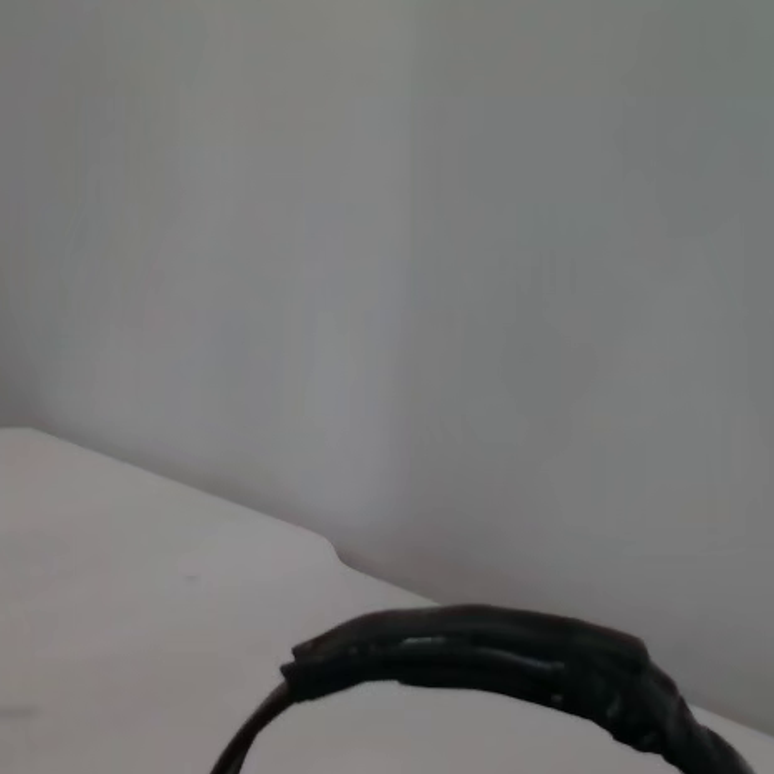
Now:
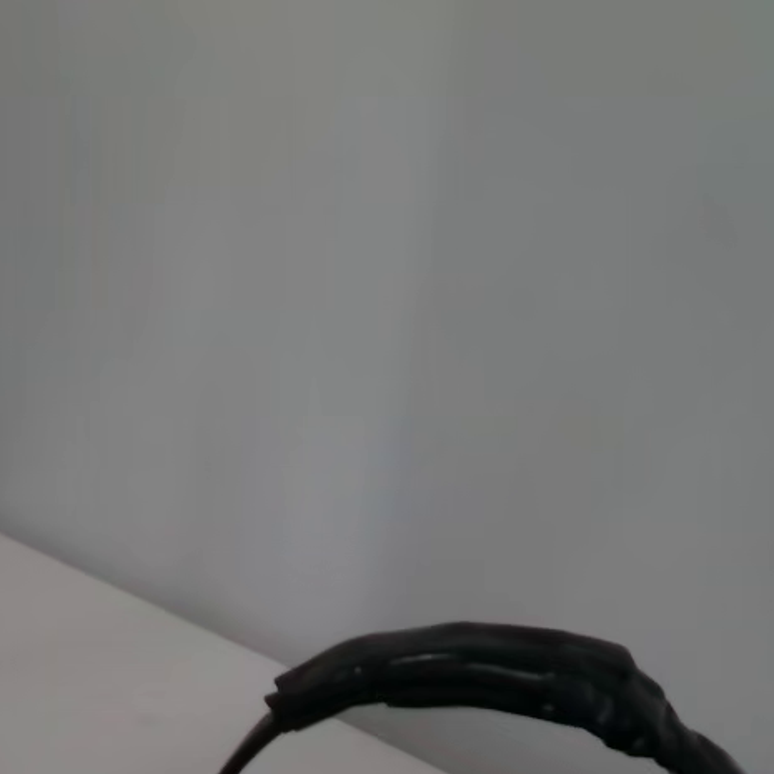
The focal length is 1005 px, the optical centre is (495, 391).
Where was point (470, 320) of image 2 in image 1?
[463, 185]
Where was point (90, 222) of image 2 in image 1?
[114, 131]
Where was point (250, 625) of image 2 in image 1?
[286, 500]
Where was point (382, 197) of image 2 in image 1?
[374, 72]
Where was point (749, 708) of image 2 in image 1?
[738, 527]
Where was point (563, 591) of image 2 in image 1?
[563, 437]
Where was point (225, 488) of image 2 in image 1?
[254, 374]
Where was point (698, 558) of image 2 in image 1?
[684, 391]
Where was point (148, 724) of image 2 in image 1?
[190, 579]
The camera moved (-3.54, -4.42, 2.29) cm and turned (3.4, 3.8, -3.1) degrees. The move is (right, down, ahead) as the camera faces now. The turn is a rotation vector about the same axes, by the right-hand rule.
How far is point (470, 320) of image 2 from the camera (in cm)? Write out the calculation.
Match in image 1: (463, 185)
Lens distortion: small
Corrected for the turn = (463, 185) rotated by (-3.4, -3.8, 3.1) degrees = (406, 243)
Shift in y = 243 - 320 = -77 px
Pixels from centre = 243 - 391 = -148 px
Depth = (focal length · move down - pixels from centre · move ahead) / shift = (1005 · (-4.42) - (-148) · 2.29) / (-77) = (-4442.1 - (-338.92)) / (-77) = -4103.18 / (-77) = 53.3 cm
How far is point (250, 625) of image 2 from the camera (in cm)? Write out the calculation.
Match in image 1: (286, 500)
Lens distortion: small
Corrected for the turn = (286, 500) rotated by (-3.4, -3.8, 3.1) degrees = (206, 549)
Shift in y = 549 - 625 = -76 px
Pixels from centre = 549 - 391 = 158 px
Depth = (focal length · move down - pixels from centre · move ahead) / shift = (1005 · (-4.42) - 158 · 2.29) / (-76) = (-4442.1 - 361.82) / (-76) = -4803.92 / (-76) = 63.2 cm
